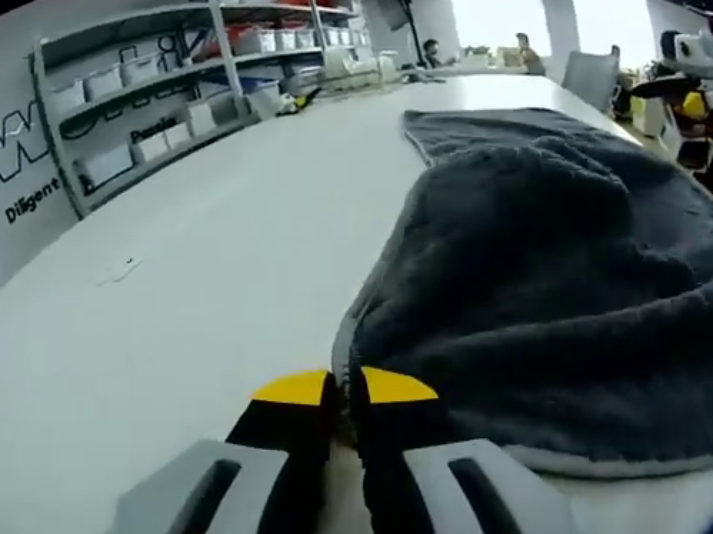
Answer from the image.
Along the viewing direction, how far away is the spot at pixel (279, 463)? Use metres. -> 0.063 metres
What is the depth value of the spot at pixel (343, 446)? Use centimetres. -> 10.6 centimetres
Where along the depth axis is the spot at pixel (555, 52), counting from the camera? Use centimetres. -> 376.8 centimetres
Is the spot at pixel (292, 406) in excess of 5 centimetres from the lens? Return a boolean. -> True
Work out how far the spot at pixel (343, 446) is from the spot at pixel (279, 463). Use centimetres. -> 5.0 centimetres
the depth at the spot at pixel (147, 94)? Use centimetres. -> 182.9 centimetres
